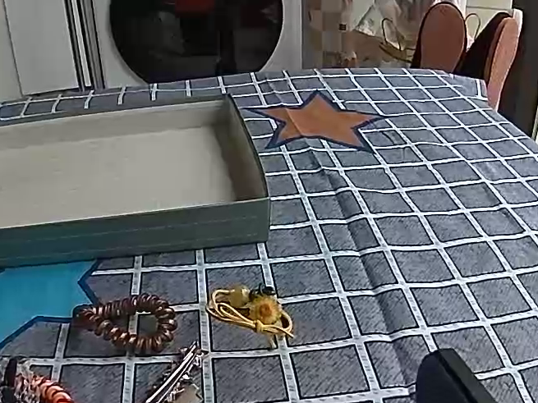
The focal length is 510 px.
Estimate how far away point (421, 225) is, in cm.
36.1
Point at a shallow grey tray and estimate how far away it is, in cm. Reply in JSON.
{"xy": [171, 174], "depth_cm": 45.1}
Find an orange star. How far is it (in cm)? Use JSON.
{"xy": [317, 119], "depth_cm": 53.9}
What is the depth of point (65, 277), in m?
0.344
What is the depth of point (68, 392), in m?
0.259
